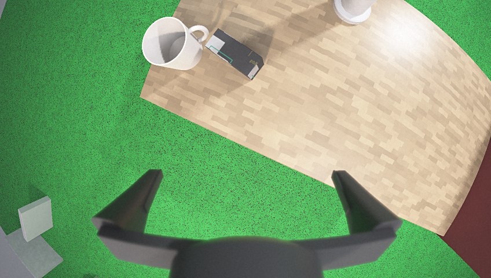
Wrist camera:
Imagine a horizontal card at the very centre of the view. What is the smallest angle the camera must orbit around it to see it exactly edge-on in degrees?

78

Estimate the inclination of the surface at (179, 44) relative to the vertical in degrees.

90

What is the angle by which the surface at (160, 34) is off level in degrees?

87

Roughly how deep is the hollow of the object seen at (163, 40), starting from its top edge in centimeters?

10.5

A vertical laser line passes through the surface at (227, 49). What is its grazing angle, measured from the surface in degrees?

90

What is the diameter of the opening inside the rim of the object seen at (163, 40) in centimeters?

9.3

